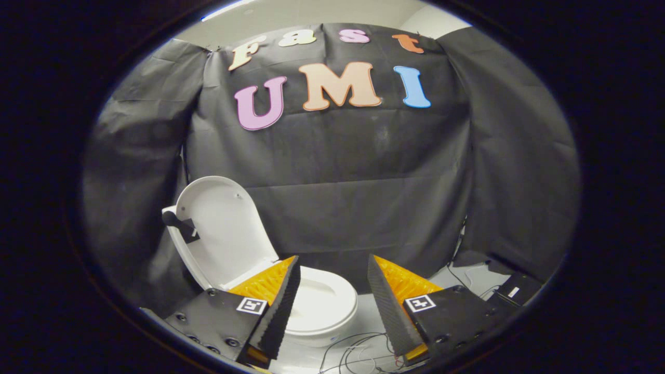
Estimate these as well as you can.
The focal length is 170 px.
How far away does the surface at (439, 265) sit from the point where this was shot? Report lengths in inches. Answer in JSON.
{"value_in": 30.9}
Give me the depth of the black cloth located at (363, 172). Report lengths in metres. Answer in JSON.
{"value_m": 0.719}
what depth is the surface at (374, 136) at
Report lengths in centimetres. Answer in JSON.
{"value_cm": 67.1}
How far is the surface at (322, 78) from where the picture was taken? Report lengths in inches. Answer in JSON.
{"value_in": 22.9}
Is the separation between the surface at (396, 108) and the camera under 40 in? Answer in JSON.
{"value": true}
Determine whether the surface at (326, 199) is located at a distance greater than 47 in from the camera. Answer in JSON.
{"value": false}
